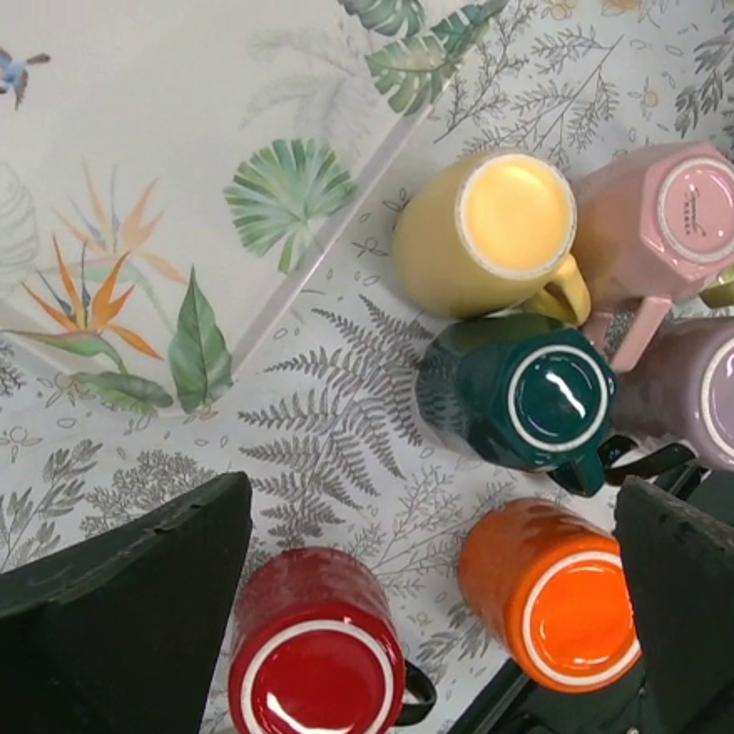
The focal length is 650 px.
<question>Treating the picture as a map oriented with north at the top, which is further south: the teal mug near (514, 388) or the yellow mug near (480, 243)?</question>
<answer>The teal mug</answer>
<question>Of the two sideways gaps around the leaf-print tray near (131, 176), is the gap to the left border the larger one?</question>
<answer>No</answer>
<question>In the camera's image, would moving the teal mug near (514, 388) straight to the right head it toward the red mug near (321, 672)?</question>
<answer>No</answer>
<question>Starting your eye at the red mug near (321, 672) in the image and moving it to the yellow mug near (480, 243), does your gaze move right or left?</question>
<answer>Right</answer>
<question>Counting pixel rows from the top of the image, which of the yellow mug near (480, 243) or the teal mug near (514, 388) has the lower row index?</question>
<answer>The yellow mug</answer>
